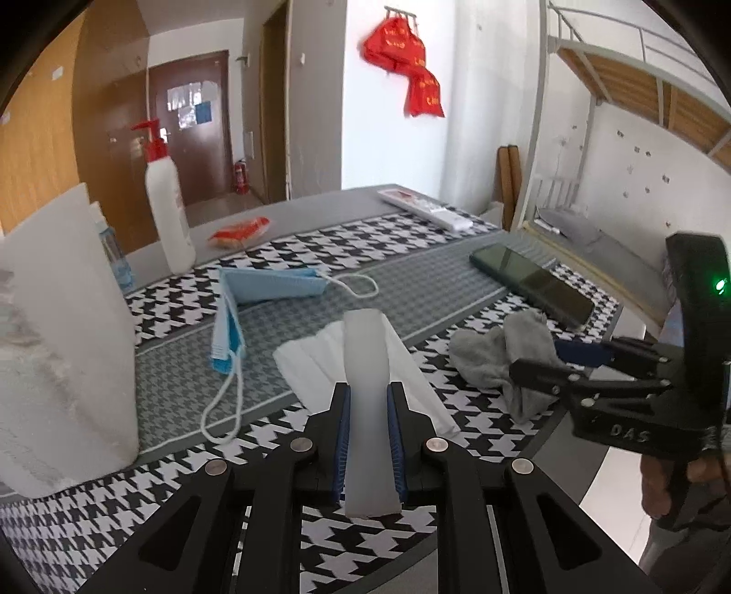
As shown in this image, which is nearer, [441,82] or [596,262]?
[596,262]

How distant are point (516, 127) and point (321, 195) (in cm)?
217.7

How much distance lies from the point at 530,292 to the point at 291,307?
24.7 cm

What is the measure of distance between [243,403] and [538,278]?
0.33m

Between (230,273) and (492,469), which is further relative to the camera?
(230,273)

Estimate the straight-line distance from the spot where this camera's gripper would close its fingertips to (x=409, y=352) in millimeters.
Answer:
84

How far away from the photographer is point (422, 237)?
37.8cm

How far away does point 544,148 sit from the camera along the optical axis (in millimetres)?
1570

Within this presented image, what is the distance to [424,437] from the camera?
83mm

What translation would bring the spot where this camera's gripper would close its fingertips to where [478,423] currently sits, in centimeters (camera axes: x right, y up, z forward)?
(7.4, -3.5, 3.8)

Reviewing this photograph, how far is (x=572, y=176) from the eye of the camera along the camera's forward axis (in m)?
1.49

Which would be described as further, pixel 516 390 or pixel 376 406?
pixel 516 390

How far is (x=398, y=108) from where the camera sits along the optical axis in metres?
1.17

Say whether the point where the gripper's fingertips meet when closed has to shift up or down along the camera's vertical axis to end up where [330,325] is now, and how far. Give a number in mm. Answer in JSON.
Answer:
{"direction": "up", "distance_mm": 29}

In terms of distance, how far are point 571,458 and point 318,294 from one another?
0.848 feet

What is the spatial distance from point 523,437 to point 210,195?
393.6 cm

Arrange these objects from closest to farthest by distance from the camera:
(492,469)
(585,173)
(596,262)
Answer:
(492,469)
(596,262)
(585,173)

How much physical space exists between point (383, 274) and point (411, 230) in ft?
0.44

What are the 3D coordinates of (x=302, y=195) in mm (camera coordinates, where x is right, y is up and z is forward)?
(-448, 841, 1766)

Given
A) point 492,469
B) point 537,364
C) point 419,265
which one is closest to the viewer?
point 492,469

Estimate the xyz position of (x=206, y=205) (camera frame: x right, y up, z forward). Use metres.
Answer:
(-1.961, 1.373, 2.828)

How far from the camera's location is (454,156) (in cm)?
156.2

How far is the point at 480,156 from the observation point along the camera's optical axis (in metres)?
1.68

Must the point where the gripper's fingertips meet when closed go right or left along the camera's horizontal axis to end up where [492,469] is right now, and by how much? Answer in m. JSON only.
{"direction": "right", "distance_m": 0.037}

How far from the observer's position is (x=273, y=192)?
8.140 feet

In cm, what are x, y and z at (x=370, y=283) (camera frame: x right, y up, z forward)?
(0.3, 3.5, 28.4)

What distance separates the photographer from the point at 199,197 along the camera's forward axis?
2920mm
